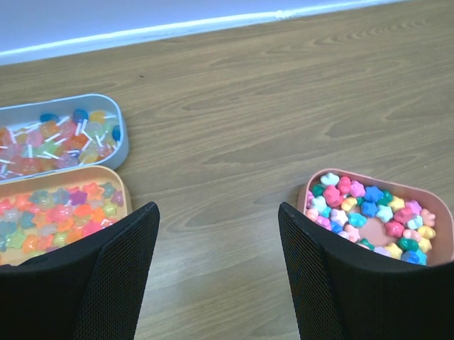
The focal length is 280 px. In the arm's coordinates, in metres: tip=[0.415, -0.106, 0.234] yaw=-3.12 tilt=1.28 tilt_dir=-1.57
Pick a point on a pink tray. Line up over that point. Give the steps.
Pink tray: at (442, 253)
Where the gripper would land: (210, 255)
Error right in the image ≈ 0.299 m
Error up in the image ≈ 0.003 m
Image right, in the arm's axes = (cos(yaw), sin(yaw)) = (cos(-3.12), sin(-3.12)) = (-1.000, -0.022)
Image up, in the arm's axes = (-sin(yaw), cos(yaw)) = (0.022, -1.000)
Move = error right × image right + error up × image up = 0.299 × (-1.000, -0.022) + 0.003 × (0.022, -1.000) = (-0.299, -0.010) m
Target = tip + move = (0.415, -0.106) + (-0.299, -0.010) = (0.116, -0.116) m
Length of the move = √((-0.299)² + (-0.010)²) = 0.299 m
Lined up before the move (within 0.02 m)? 0.299 ≥ 0.02, so no
